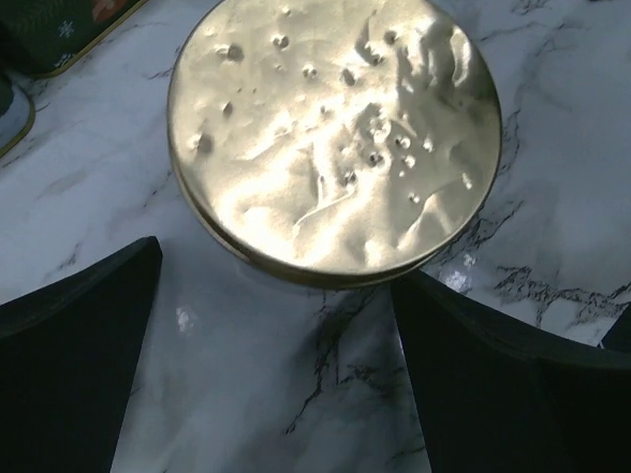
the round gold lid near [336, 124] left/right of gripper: Right.
